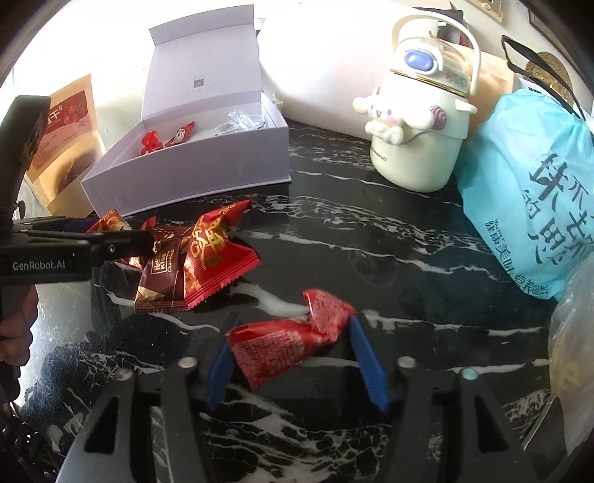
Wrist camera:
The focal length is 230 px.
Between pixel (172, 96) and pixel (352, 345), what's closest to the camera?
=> pixel (352, 345)
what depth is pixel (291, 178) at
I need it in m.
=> about 0.22 metres
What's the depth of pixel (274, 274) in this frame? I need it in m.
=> about 0.15 metres
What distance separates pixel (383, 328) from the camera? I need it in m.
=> about 0.12 metres
